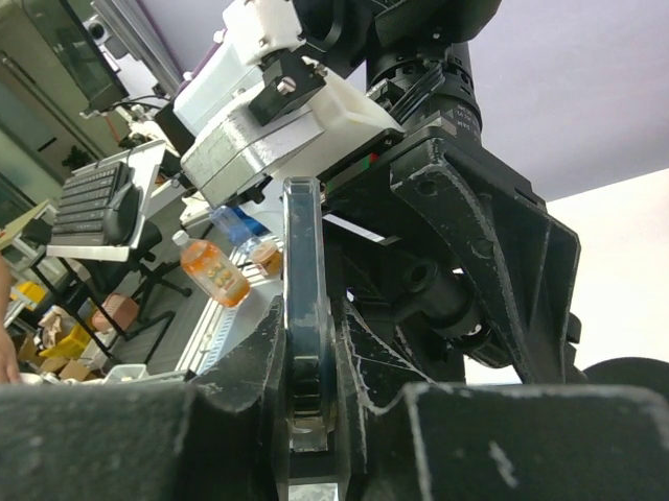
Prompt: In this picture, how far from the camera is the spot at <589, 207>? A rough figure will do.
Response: 68 cm.

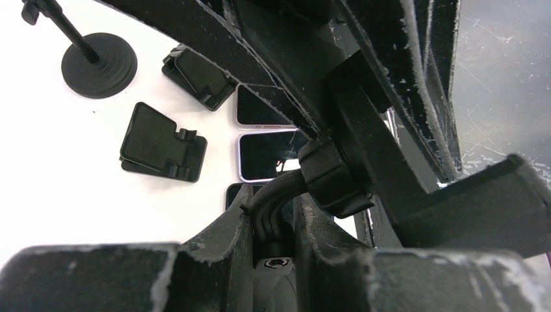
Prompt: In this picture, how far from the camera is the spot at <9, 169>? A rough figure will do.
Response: 41 cm.

